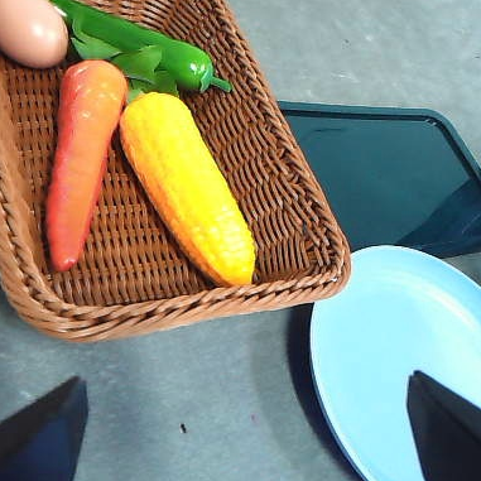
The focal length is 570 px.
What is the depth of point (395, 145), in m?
0.55
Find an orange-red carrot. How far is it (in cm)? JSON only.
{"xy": [95, 86], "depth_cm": 34.7}
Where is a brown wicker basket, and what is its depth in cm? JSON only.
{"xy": [131, 285], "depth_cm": 33.3}
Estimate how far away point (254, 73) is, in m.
0.41
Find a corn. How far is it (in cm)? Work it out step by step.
Pixel: (168, 153)
Opposite edges: (157, 209), (222, 175)
Span in the image = sqrt((222 - 157)^2 + (209 - 175)^2) = 73 px
Real span ≈ 4.4 cm
Distance from the camera = focal length * real span / span in the image = 570 * 4.4 / 73 = 34.4 cm
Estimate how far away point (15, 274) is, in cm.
25.0
